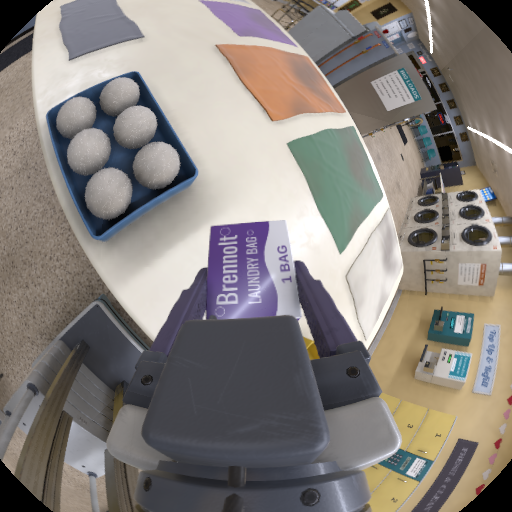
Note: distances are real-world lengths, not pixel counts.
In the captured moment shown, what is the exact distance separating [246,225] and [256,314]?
0.250 ft

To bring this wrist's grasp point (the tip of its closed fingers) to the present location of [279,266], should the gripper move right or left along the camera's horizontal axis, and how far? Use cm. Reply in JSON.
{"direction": "right", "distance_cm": 2.1}

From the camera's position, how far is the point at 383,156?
9.375 ft

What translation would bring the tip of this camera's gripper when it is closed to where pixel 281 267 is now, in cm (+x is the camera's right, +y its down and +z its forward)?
(2.3, -0.6, -2.2)

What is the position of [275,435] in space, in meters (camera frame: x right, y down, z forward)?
(0.003, 0.026, 0.020)

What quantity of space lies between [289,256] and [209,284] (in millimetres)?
64

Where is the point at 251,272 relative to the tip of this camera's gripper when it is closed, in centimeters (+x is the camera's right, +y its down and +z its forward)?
(0.0, -0.2, -2.3)

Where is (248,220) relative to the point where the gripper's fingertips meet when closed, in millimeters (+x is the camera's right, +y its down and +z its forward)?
(-9, -76, 168)

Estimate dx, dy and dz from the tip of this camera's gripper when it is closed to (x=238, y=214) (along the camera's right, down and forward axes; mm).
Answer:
(-26, -84, 158)

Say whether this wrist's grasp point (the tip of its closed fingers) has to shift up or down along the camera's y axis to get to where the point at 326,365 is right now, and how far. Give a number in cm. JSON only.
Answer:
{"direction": "down", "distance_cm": 2.1}

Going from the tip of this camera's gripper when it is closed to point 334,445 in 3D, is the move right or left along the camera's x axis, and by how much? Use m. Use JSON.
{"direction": "right", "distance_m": 0.022}

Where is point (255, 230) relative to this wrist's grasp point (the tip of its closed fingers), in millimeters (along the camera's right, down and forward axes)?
(3, -36, -4)

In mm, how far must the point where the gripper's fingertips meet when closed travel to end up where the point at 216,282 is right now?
36

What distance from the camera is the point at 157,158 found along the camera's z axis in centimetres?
19.4

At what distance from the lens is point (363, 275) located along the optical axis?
53.7 centimetres

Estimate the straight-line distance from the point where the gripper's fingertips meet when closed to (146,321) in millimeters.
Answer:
193

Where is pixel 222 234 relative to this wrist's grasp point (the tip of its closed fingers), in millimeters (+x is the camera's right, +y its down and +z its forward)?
(-25, -33, -4)

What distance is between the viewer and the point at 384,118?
1.622 metres

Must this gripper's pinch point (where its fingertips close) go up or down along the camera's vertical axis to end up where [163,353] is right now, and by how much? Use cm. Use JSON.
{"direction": "down", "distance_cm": 2.8}

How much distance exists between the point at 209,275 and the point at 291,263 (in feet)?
0.205
